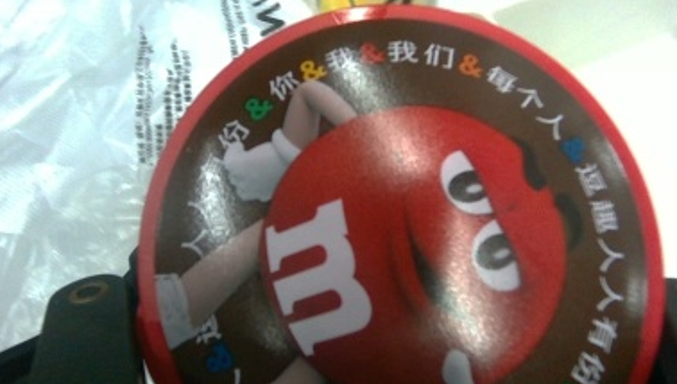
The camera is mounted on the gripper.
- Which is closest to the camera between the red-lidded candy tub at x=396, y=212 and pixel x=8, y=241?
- the red-lidded candy tub at x=396, y=212
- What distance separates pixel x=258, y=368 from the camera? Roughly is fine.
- approx. 42 mm
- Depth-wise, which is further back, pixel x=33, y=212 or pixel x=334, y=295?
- pixel x=33, y=212
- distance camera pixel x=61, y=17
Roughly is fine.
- approx. 153 mm
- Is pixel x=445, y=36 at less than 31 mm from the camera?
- no
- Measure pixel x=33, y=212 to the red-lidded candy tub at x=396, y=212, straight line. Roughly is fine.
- approx. 154 mm
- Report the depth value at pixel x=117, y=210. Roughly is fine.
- approx. 152 mm
